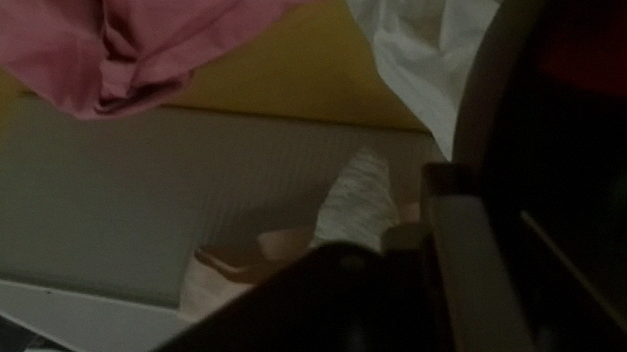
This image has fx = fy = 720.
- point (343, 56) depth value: 46 cm
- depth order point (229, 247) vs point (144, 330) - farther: point (144, 330)
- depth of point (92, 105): 45 cm
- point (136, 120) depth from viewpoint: 58 cm
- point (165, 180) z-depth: 55 cm
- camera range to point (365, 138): 54 cm
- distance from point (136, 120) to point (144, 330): 18 cm
